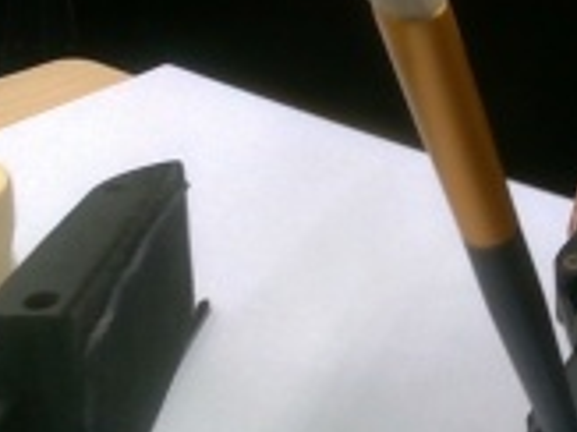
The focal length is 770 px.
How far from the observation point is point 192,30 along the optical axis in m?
1.280

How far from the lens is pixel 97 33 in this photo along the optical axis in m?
1.459

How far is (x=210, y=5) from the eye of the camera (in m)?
1.232

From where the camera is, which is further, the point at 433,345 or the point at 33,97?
the point at 33,97

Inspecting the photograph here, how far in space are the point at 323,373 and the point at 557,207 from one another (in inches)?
9.50

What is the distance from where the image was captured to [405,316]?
15.33 inches

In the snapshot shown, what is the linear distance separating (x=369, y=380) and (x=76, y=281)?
28.7 cm

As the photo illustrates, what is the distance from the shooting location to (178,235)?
0.097 metres

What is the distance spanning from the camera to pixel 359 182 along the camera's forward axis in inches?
19.95

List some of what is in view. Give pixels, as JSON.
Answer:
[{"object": "makeup brush", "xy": [440, 115]}]

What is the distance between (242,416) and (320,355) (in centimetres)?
5.1

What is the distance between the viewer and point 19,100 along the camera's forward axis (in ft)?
1.945

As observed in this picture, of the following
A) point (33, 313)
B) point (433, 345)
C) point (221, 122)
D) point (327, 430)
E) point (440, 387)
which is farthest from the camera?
point (221, 122)

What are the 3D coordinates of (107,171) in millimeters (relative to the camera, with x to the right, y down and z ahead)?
(-109, -28, 482)

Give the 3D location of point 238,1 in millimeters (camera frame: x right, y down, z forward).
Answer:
(-75, -334, 1188)

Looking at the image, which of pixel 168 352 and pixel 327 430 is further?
pixel 327 430

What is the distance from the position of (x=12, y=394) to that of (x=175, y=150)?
0.452 metres

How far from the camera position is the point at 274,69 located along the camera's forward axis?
3.914 ft
